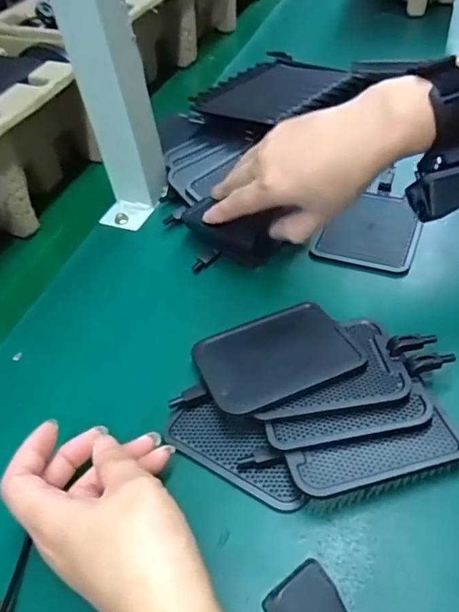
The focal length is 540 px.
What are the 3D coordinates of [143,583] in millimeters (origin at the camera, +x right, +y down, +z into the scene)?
(-34, 112, 227)

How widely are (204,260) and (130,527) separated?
0.238 m

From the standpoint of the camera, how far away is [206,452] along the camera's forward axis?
13.03 inches

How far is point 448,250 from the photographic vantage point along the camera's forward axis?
50.0cm

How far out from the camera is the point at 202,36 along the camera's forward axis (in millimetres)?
723

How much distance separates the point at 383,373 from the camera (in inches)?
13.12

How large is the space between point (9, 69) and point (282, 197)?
30.8 cm

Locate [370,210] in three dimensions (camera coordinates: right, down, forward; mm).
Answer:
(126, -85, 469)

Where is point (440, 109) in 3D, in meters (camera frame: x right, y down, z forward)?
(0.128, -0.119, 0.316)

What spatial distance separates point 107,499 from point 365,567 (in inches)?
5.36

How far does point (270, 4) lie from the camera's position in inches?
33.92

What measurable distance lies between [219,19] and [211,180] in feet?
1.287

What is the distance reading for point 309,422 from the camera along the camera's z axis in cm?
31.8

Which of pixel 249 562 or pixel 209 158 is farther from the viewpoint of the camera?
pixel 209 158

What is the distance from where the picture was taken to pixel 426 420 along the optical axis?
309 millimetres

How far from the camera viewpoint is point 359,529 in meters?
0.292

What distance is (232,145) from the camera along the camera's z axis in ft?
1.666

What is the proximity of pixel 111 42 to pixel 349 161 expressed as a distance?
0.197 metres

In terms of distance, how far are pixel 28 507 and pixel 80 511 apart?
0.029 m
